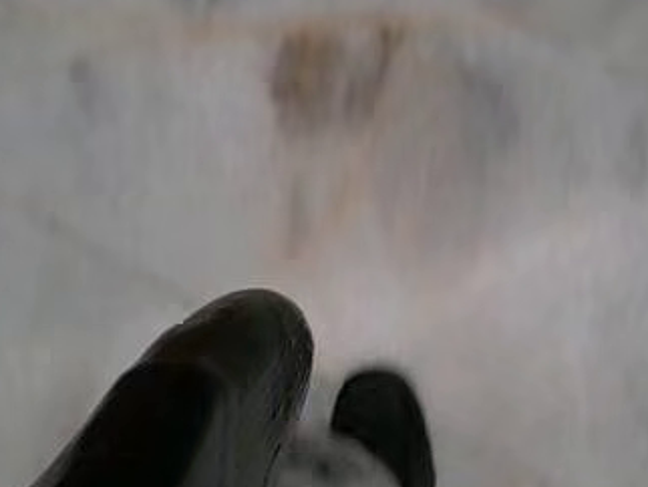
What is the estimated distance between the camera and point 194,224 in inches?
26.62

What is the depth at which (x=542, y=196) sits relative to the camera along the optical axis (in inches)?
24.33

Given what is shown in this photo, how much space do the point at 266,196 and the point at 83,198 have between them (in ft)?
0.498

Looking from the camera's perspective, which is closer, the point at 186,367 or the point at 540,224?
the point at 186,367

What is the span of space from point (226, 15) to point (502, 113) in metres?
0.241

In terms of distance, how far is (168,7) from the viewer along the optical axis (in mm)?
700

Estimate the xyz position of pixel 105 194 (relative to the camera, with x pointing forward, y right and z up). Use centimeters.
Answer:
(69.2, -17.5, 3.9)

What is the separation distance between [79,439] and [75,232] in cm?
64.8

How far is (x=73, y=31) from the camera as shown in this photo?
0.715m

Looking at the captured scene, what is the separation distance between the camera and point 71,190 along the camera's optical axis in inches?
27.49

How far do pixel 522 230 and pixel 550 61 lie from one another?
13.6 cm

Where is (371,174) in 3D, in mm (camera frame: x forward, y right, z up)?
(650, 39, 55)

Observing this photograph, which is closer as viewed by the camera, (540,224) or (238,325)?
(238,325)

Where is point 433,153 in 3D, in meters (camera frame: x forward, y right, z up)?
(0.641, 0.088, 0.071)

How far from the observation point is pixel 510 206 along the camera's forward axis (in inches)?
24.57

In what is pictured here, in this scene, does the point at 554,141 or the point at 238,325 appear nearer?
the point at 238,325

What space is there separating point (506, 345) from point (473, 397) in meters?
0.049

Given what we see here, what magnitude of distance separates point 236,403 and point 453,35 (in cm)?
61.0

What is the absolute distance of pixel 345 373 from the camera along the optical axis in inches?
25.15

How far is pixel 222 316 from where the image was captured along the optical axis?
93 millimetres

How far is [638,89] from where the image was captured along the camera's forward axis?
611 millimetres
